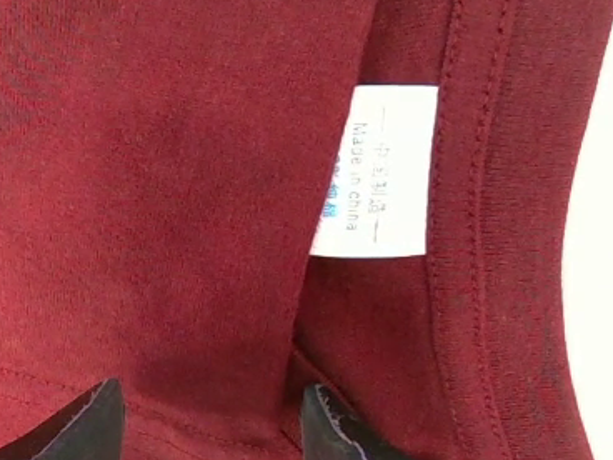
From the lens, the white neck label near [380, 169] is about 5 in away.
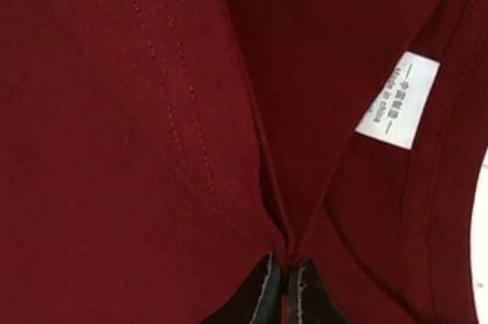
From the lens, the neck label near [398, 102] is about 8 in away.
